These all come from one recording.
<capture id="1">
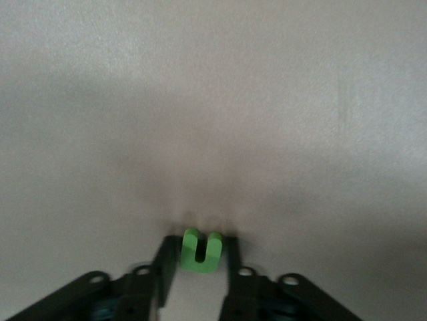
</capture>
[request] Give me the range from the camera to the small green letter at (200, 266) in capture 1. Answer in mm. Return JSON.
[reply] {"result_mm": 147}
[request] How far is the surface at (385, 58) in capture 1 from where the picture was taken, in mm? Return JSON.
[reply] {"result_mm": 129}
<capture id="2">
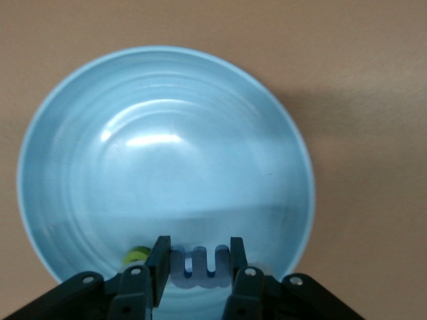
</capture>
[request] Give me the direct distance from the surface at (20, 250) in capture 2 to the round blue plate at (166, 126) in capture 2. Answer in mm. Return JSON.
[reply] {"result_mm": 163}
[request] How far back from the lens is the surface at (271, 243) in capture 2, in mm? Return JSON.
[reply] {"result_mm": 190}
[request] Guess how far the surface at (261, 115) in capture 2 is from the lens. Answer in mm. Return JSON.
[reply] {"result_mm": 168}
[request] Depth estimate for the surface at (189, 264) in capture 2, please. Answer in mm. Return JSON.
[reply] {"result_mm": 152}
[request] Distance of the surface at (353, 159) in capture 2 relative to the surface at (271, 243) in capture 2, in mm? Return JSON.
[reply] {"result_mm": 85}
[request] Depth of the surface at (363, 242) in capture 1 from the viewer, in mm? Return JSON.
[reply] {"result_mm": 149}
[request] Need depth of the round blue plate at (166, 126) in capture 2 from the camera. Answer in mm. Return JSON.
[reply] {"result_mm": 186}
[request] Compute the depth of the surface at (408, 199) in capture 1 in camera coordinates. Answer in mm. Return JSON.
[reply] {"result_mm": 143}
